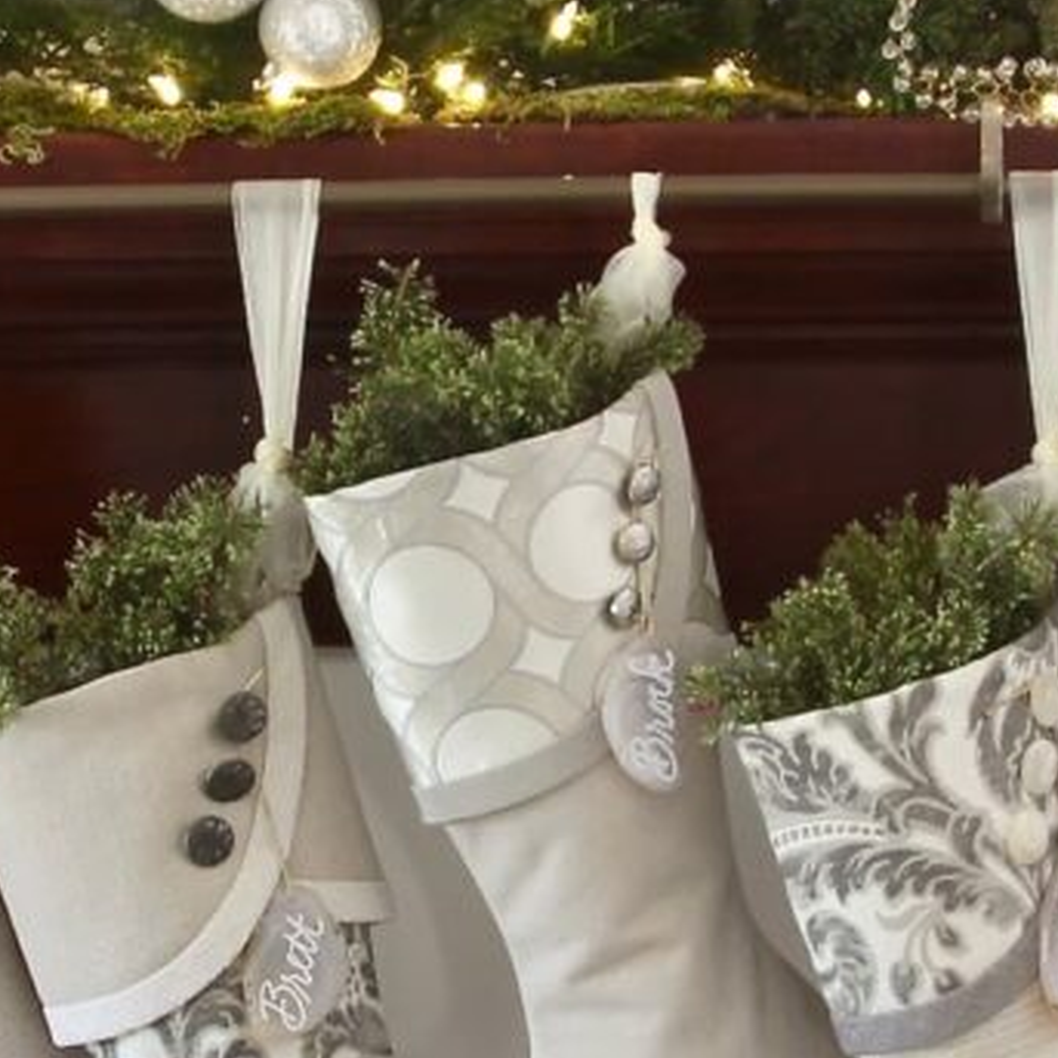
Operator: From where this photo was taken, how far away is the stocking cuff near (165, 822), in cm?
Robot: 242.3 centimetres
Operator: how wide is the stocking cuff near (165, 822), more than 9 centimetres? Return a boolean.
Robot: true
